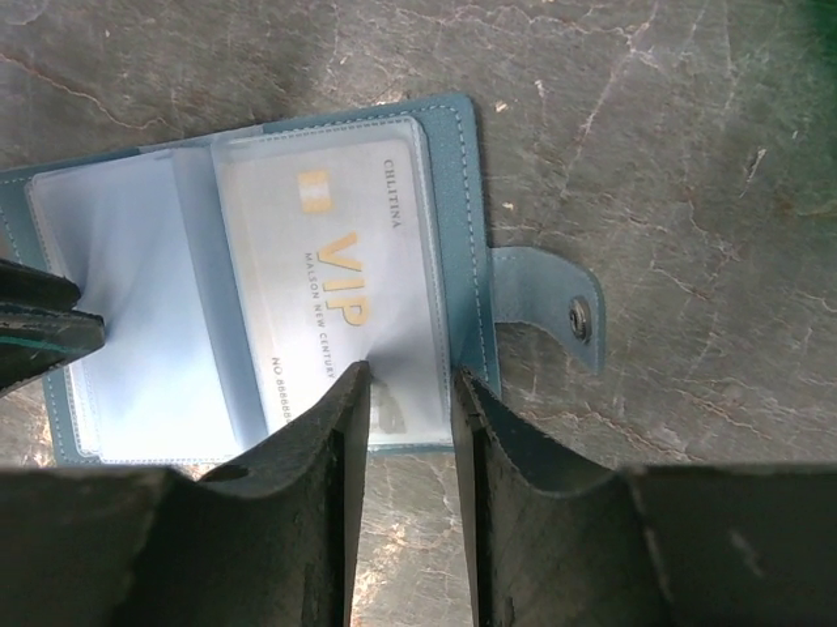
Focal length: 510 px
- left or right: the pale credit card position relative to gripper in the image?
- left
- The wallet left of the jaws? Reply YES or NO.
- YES
